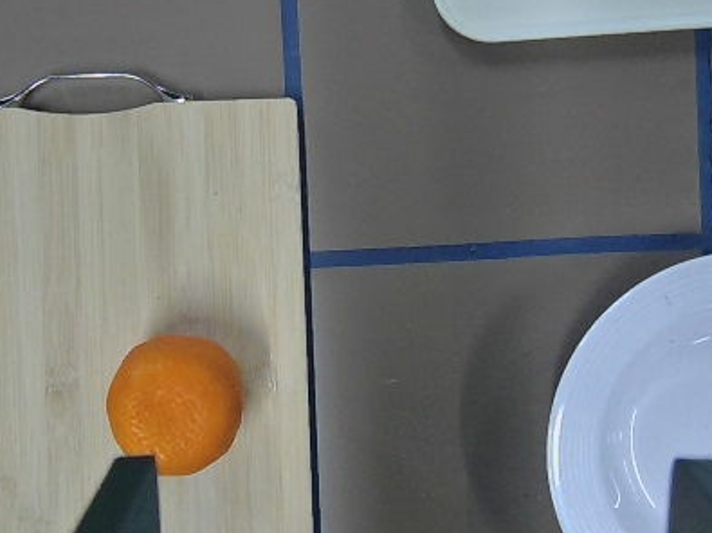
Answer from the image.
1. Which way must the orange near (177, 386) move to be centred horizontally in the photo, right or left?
Right
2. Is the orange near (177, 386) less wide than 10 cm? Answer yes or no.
Yes
